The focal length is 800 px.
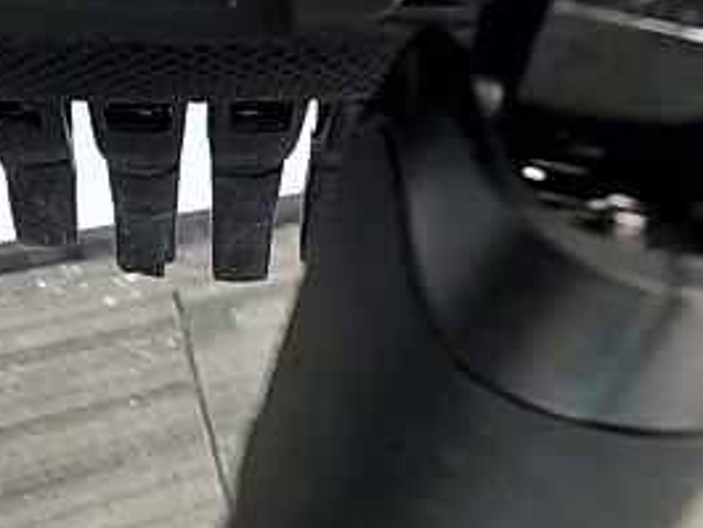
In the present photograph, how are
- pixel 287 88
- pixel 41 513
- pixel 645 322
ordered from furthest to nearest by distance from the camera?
pixel 41 513, pixel 287 88, pixel 645 322

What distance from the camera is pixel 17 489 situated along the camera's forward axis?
1.716 feet

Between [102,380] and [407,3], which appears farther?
[102,380]

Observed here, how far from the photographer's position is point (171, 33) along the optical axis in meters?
0.064

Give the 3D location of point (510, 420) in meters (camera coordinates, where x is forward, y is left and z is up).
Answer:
(0.066, -0.012, -0.012)

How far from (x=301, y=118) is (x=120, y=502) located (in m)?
0.508

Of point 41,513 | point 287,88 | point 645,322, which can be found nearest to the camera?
point 645,322

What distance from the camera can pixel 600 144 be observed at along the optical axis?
68 millimetres

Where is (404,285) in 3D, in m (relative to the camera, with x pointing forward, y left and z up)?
(0.065, -0.004, -0.002)

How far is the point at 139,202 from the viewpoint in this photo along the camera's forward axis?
14.8cm

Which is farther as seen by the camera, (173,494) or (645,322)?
(173,494)

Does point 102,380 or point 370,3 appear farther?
point 102,380

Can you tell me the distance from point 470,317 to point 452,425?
10 mm

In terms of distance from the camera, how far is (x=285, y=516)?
8.0 centimetres

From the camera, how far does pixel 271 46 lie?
0.078 meters

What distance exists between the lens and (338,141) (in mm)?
93

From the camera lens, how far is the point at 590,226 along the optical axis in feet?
0.211

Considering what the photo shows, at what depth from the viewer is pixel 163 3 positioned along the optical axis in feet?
0.196

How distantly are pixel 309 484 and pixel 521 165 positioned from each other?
0.115 feet

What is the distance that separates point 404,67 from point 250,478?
0.045 metres

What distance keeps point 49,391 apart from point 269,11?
533mm

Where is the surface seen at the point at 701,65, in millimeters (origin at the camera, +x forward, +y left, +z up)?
(64, -25, 15)
